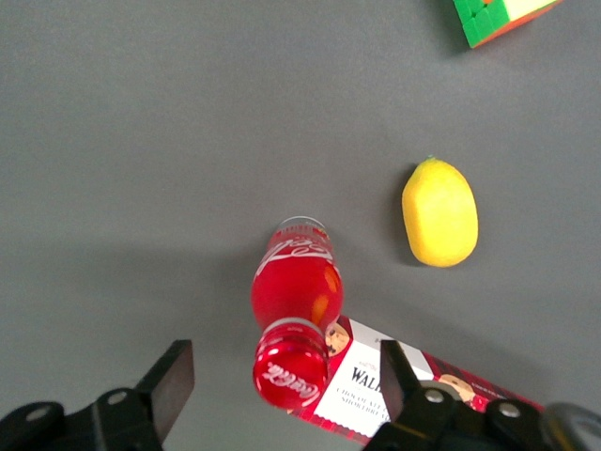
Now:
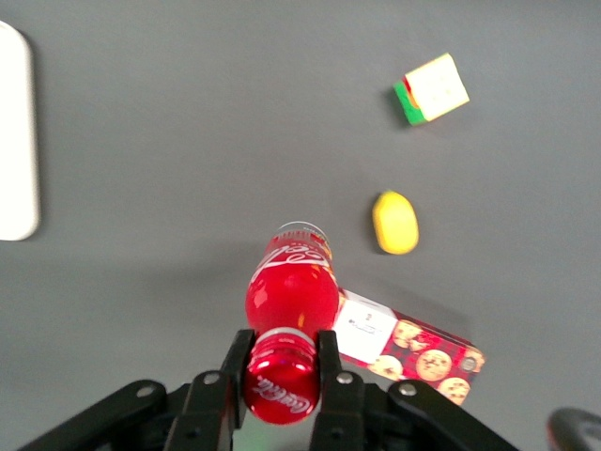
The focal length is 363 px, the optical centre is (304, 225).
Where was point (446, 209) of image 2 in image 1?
[523, 194]
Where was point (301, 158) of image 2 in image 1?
[285, 102]
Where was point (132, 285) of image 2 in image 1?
[15, 301]
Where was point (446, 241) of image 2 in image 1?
[520, 248]
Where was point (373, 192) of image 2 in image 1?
[404, 162]
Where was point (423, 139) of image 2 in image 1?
[492, 75]
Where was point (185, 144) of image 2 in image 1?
[93, 73]
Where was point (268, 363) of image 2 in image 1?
moved
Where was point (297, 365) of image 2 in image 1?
moved
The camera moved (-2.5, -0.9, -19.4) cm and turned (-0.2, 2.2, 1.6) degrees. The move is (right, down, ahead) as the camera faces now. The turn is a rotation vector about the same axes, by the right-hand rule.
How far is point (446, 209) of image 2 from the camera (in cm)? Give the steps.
Same point in image 1: (523, 194)
Lens distortion: small
With the camera's turn undone = (523, 194) rotated by (0.2, -2.2, -1.6) degrees = (504, 188)
Shift in x = 504 - 446 = 58 px
Pixels from centre = 504 - 304 = 200 px
Depth = (focal length * move right - pixels from centre * move ahead) / shift = (363 * (-2.5) - 200 * (-19.4)) / 58 = (-907.5 - (-3880)) / 58 = 2972.5 / 58 = 51.2 cm
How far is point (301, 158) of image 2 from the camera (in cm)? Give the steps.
Same point in image 1: (285, 102)
Lens distortion: small
With the camera's turn undone = (285, 102) rotated by (0.2, -2.2, -1.6) degrees = (267, 101)
Shift in y = 101 - 158 = -57 px
Pixels from centre = 101 - 225 = -124 px
Depth = (focal length * move down - pixels from centre * move ahead) / shift = (363 * (-0.9) - (-124) * (-19.4)) / (-57) = (-326.7 - 2405.6) / (-57) = -2732.3 / (-57) = 47.9 cm
